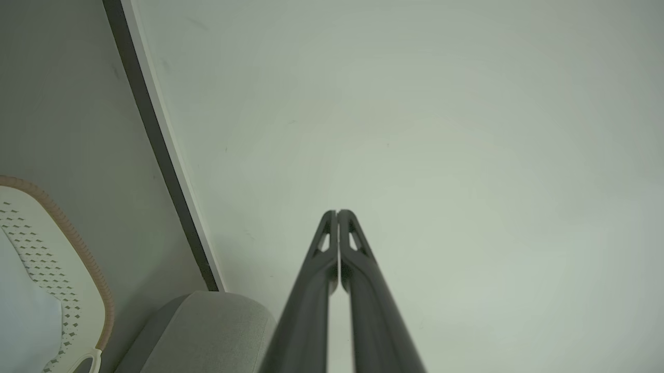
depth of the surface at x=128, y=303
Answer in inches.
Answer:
23.6 in from the camera.
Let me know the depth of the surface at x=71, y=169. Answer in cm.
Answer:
Somewhere near 45.7 cm.
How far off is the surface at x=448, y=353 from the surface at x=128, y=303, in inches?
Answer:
Estimated: 50.1 in.
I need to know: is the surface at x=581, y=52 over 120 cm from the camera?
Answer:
No
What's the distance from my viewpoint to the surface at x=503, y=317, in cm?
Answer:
Depth: 99.9 cm.
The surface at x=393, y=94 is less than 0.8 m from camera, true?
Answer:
Yes
